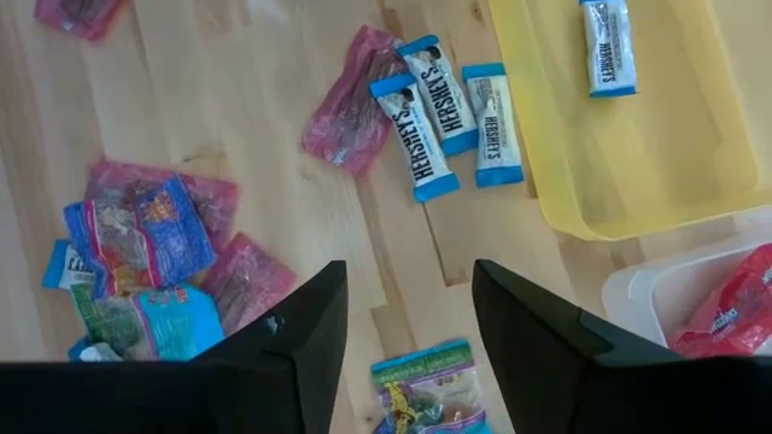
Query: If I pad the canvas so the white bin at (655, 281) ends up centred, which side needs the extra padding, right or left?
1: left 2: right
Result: 2
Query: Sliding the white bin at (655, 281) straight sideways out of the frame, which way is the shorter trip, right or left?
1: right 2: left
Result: 1
